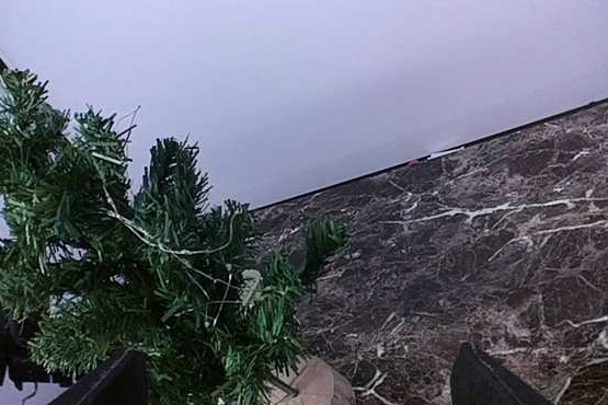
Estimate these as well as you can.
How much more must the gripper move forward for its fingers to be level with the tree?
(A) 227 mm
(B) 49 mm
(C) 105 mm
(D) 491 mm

C

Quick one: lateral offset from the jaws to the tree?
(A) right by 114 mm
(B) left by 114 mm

B

